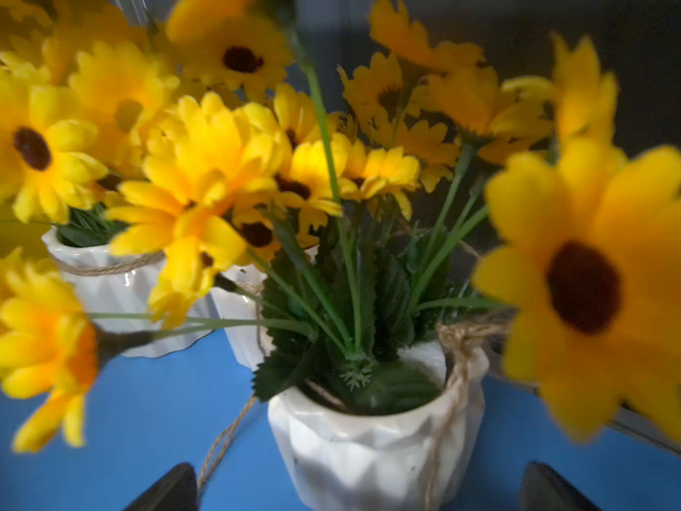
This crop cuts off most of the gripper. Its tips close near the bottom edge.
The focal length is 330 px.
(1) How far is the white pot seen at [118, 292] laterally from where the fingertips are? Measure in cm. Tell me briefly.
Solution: From here, 15.8 cm to the left.
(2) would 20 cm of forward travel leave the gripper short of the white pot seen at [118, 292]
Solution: No.
